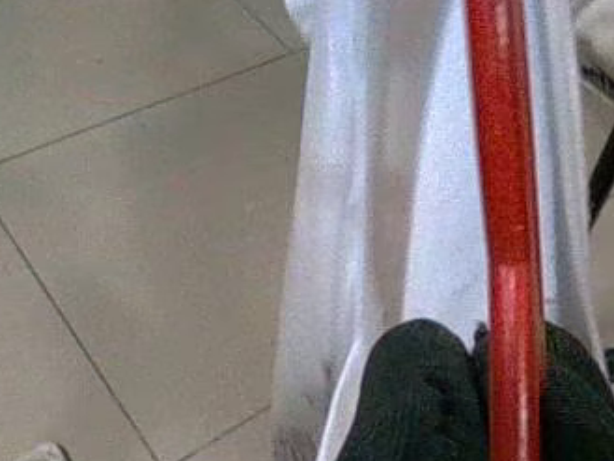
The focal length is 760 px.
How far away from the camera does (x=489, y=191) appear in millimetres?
66

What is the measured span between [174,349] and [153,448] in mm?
128

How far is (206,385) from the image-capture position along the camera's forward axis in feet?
2.995

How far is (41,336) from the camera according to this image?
0.950m

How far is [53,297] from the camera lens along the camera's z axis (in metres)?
0.983

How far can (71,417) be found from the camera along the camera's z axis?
0.887 metres

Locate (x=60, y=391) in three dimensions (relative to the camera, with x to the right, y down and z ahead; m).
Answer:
(-0.284, 0.189, 0.906)

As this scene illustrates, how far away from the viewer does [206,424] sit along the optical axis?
0.882 meters

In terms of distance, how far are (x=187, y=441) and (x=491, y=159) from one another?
2.802 ft

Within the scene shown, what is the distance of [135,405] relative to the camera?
2.934ft

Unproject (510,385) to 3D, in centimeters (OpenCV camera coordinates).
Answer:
(1.7, 1.3, 6.2)

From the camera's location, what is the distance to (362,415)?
0.071 metres

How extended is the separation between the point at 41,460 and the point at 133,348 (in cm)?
16.4

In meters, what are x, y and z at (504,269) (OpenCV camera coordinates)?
(0.018, 0.003, 0.065)

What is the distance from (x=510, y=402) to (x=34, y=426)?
2.969ft

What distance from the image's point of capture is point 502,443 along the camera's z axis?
2.37 inches
